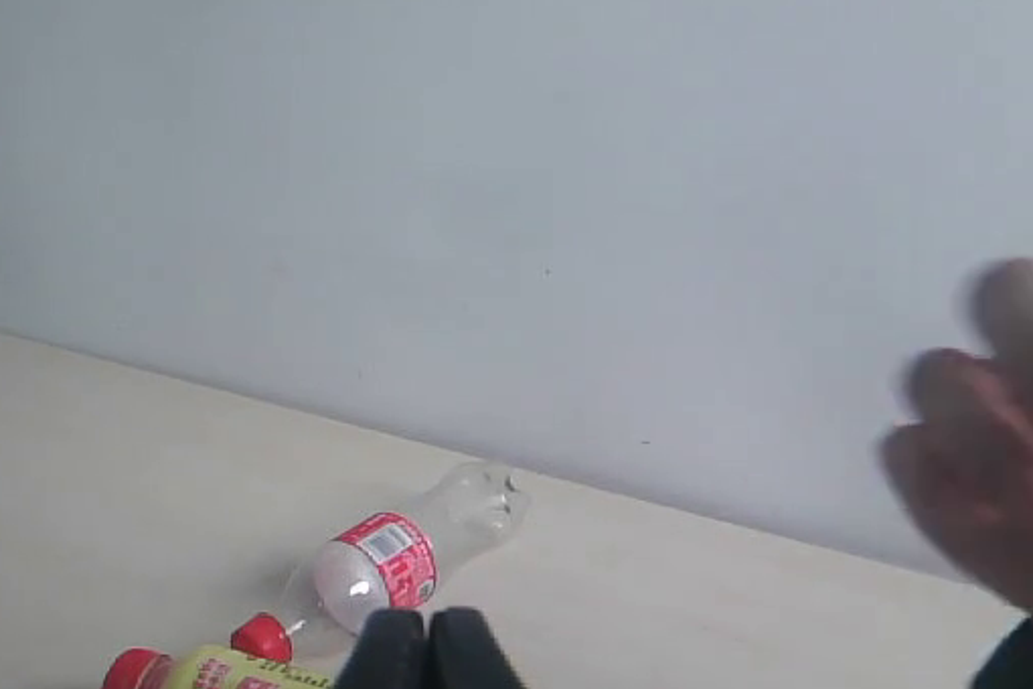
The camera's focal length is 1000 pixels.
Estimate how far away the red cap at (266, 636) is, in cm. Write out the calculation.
Physical size: about 3.0 cm
Endpoints: (237, 629), (290, 642)
Size in pixels = sqrt((290 - 237)^2 + (642 - 629)^2) = 55 px
Depth = focal length * physical size / size in pixels = 1000 * 3.0 / 55 = 54.5 cm
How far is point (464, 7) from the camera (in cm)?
69.6
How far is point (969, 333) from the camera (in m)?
0.659
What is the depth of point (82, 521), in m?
0.708
